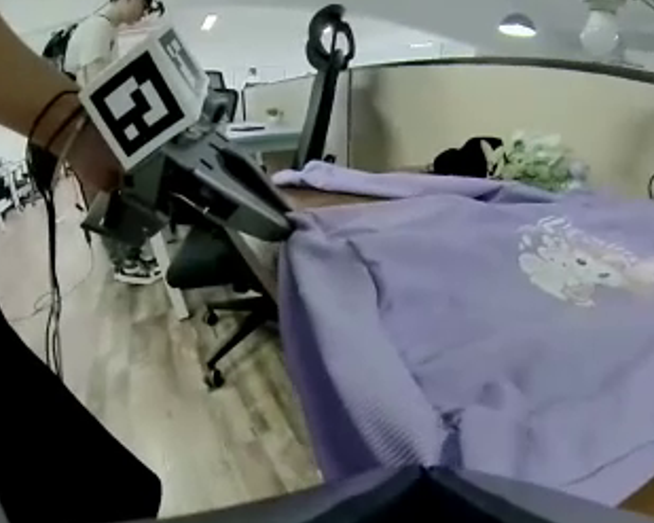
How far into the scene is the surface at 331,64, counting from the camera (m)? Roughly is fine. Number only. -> 0.79
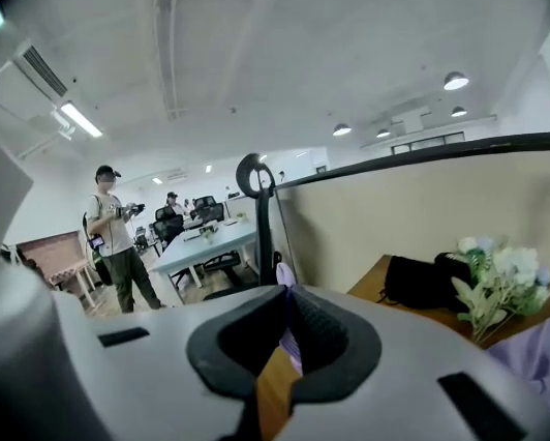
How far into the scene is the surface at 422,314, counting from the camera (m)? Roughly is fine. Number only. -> 0.19
